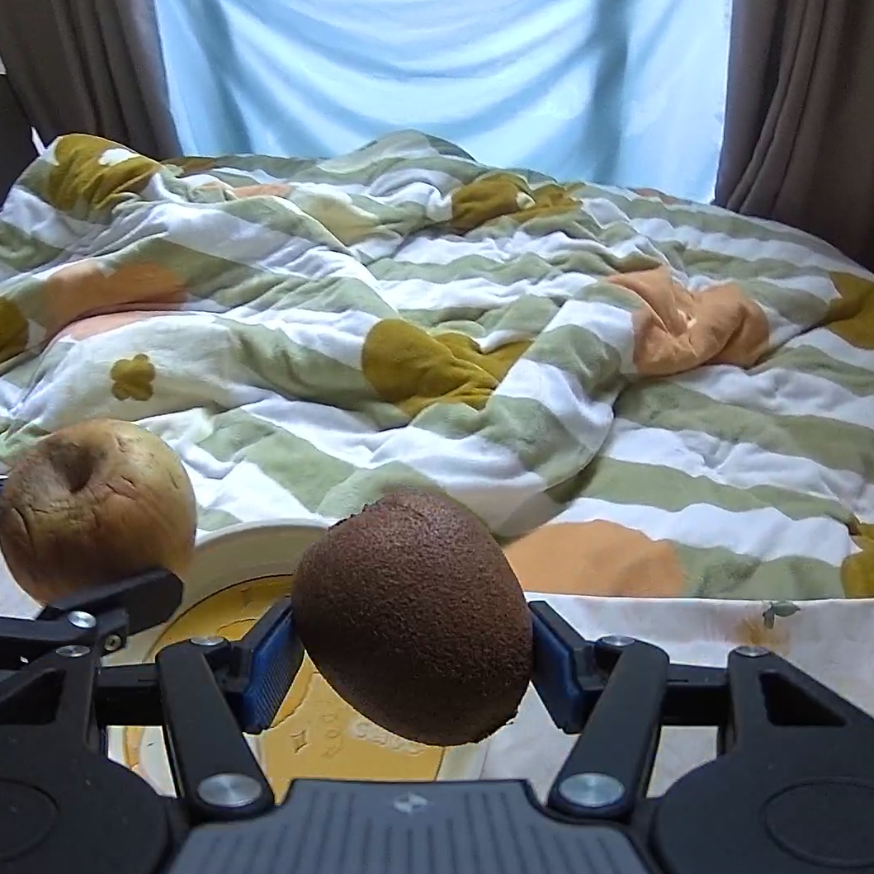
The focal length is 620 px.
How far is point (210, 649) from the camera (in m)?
0.10
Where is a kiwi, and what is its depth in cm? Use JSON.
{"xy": [410, 608], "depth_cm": 10.8}
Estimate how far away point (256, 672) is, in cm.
9.8
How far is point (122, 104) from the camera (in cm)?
114.1
